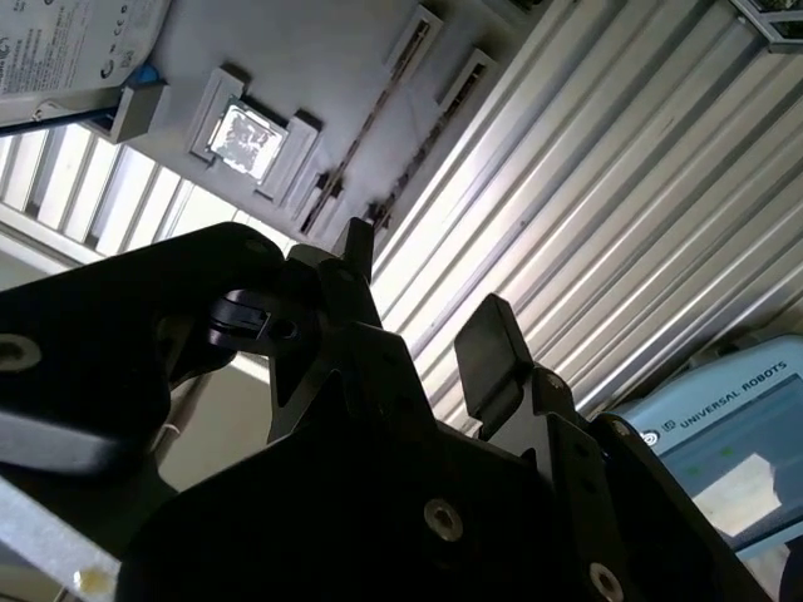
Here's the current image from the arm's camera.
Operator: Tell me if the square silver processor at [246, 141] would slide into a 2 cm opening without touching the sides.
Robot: no
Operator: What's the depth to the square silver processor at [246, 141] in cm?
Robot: Seen from the camera, the square silver processor at [246, 141] lies at a depth of 28.7 cm.
